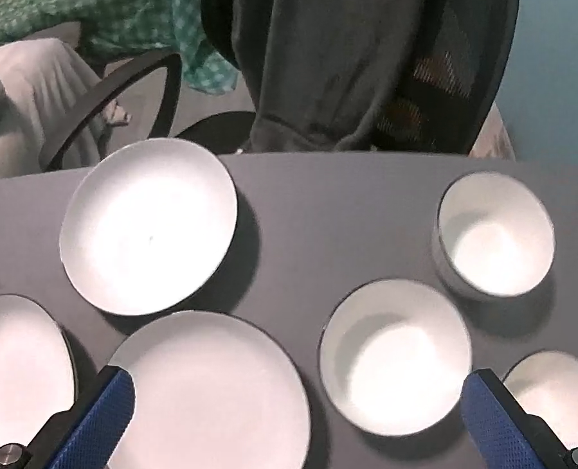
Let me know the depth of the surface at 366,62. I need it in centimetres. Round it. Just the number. 40
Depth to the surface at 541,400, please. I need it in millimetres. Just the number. 278
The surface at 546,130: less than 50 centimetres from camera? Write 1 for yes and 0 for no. 0
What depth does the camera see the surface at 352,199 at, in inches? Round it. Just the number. 15
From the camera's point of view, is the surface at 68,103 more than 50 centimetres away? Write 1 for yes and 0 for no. 1
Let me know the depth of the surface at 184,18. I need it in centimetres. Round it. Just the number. 112
